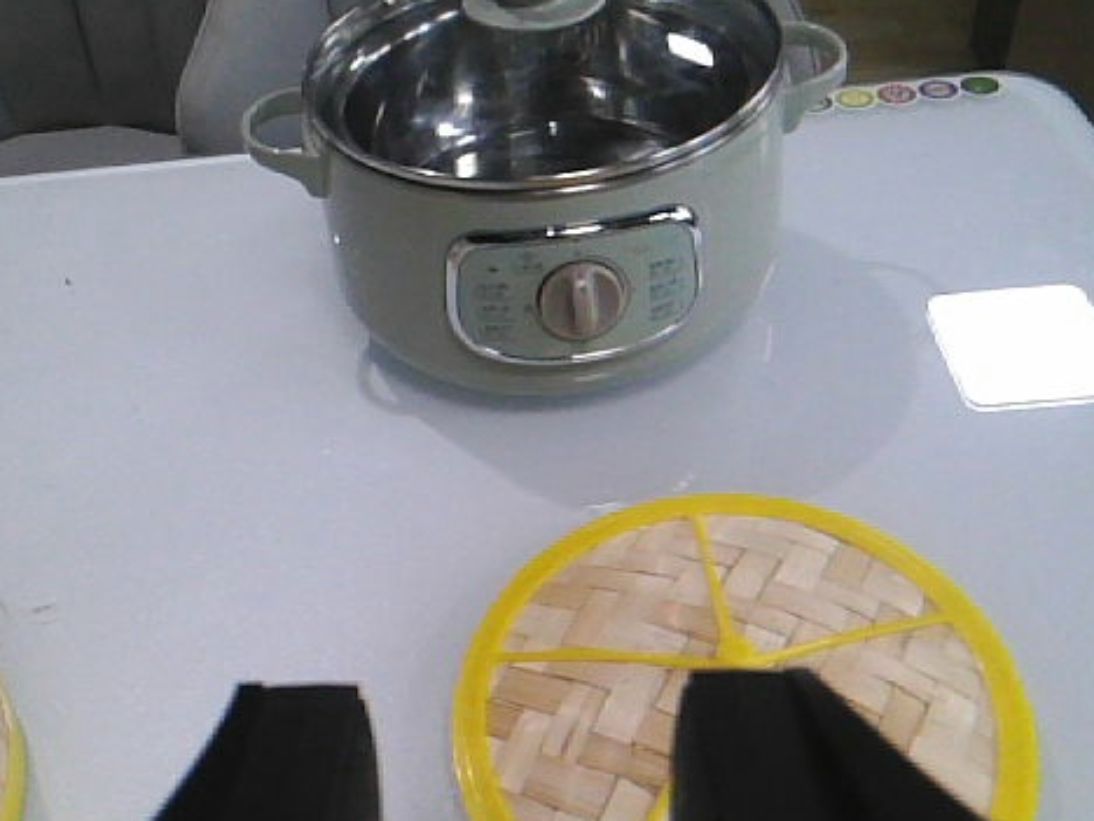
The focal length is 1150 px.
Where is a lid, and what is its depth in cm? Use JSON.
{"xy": [435, 52], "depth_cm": 58.4}
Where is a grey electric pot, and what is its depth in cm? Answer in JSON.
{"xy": [513, 195], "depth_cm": 50.3}
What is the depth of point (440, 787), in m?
0.460
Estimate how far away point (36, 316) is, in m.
0.704
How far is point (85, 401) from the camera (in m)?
0.645
